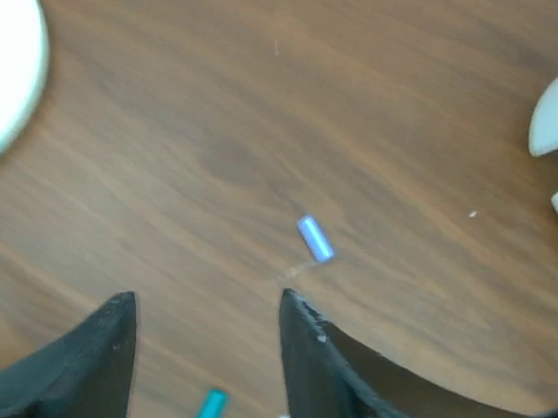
Am I to the right of the lavender cap @ <313, 239>, meaning I should slide left?
a. Yes
b. No
Answer: b.
How far should the end effector advance along its axis to be level with the lavender cap @ <313, 239>?
a. 27.6 centimeters
b. 53.8 centimeters
c. 105.0 centimeters
d. 14.2 centimeters
Answer: d.
